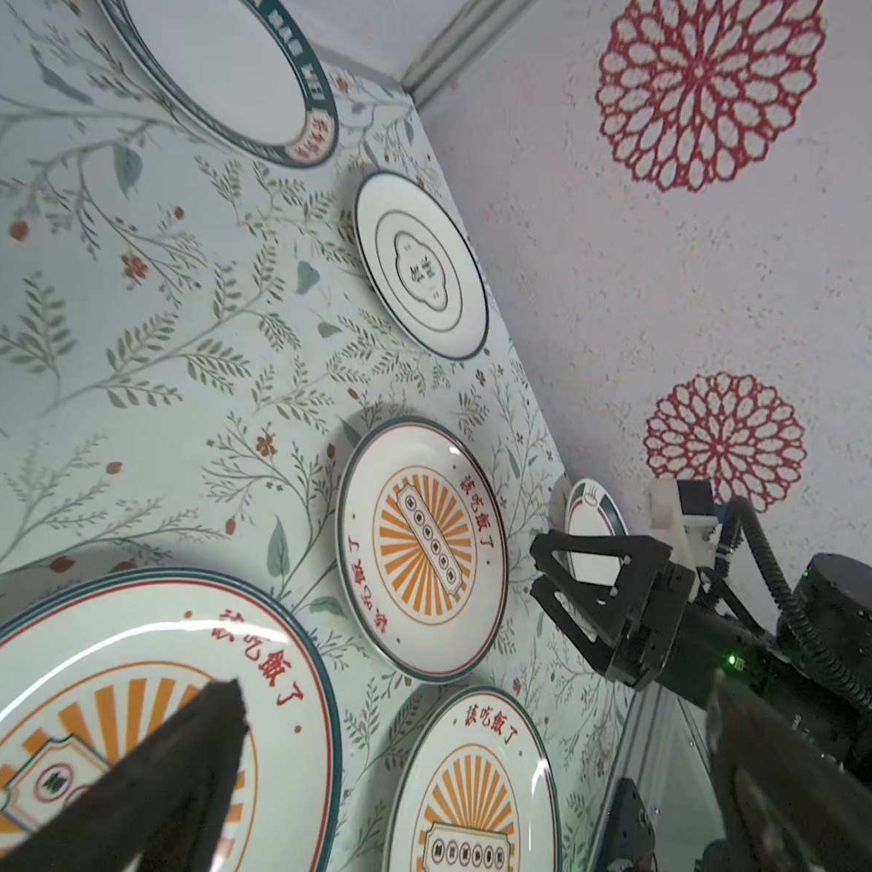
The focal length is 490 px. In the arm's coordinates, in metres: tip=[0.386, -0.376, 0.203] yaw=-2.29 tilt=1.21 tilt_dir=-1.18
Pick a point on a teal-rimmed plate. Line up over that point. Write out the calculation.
Teal-rimmed plate: at (66, 686)
Where the gripper would land: (105, 729)
Gap right in the image ≈ -0.018 m
Gap up in the image ≈ 0.014 m
Image right, in the arm's axes = (cos(yaw), sin(yaw)) = (cos(-2.29), sin(-2.29)) = (-0.659, -0.752)
Image up, in the arm's axes = (-sin(yaw), cos(yaw)) = (0.752, -0.659)
Move = gap right × image right + gap up × image up = -0.018 × (-0.659, -0.752) + 0.014 × (0.752, -0.659) = (0.022, 0.004) m
Target = tip + move = (0.386, -0.376) + (0.022, 0.004) = (0.408, -0.372) m
Length of the move = √(0.022² + 0.004²) = 0.022 m
Already lined up (within 0.02 m)? 0.022 ≥ 0.02, so no
